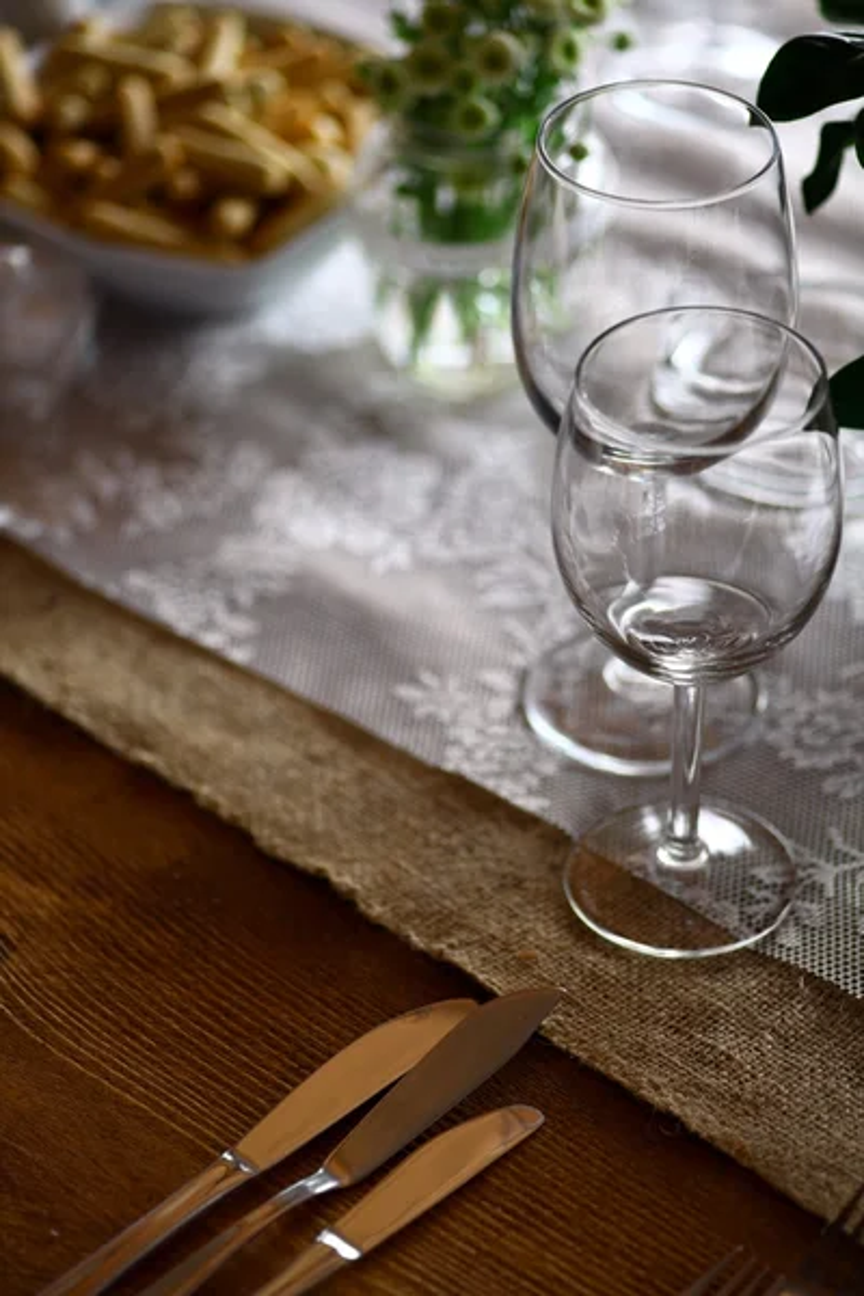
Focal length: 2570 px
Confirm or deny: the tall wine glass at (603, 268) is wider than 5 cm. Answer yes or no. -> Yes.
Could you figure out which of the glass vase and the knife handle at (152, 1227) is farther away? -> The glass vase.
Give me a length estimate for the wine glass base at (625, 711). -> 7.1 cm.
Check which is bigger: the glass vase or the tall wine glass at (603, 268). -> The tall wine glass.
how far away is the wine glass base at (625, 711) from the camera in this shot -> 77.9 cm.
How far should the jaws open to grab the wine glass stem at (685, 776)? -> 0.8 cm.
